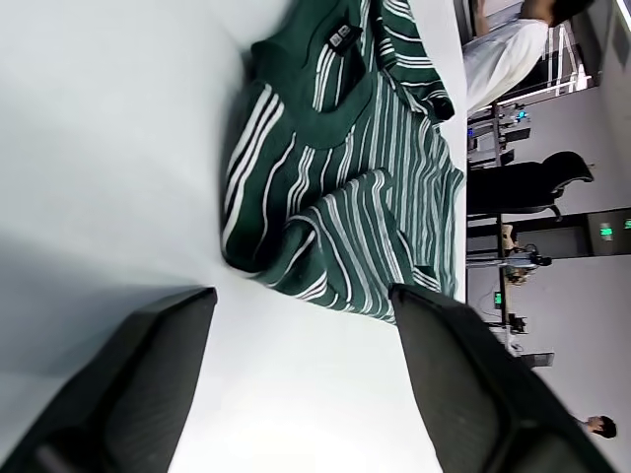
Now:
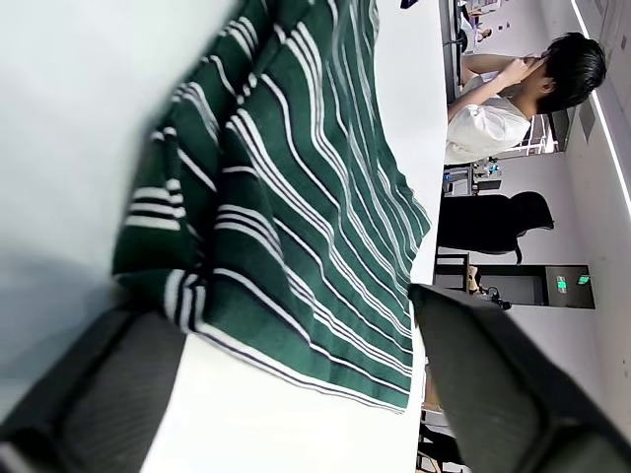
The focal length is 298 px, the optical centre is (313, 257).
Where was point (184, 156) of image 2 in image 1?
moved
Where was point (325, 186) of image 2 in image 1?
moved
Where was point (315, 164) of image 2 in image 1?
moved
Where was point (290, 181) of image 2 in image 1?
moved
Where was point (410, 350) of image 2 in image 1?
hidden
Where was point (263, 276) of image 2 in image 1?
moved
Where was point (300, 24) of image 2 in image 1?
moved
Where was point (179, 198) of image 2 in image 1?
moved
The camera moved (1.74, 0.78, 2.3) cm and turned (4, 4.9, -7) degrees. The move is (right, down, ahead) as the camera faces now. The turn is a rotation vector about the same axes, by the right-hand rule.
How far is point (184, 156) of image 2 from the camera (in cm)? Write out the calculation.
In image 1: it moved, so can't triangulate
Estimated depth ~ 9.8 cm
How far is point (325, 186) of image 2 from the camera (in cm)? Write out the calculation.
In image 1: it moved, so can't triangulate
Estimated depth ~ 15.4 cm
